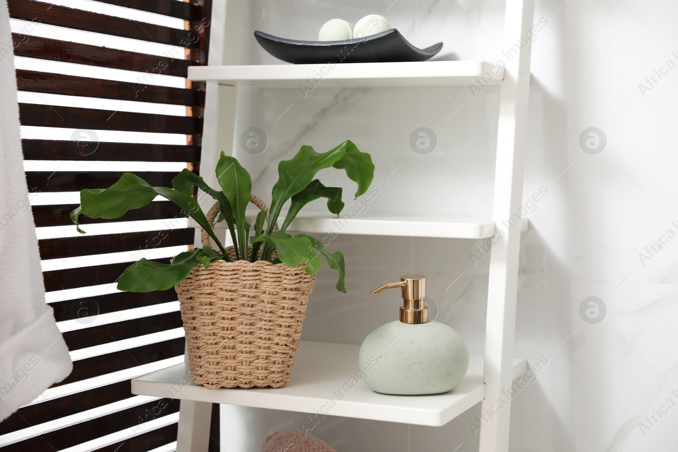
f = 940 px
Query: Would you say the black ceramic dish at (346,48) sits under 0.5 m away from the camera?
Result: No.
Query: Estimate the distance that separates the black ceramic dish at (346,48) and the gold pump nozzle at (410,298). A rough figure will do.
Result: 0.3 m.
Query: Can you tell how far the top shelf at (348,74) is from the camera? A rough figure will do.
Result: 1.2 m.
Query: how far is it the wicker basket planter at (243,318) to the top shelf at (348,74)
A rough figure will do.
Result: 0.3 m.
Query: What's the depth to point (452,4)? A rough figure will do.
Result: 1.4 m.
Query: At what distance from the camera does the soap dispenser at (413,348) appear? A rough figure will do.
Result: 1.2 m.
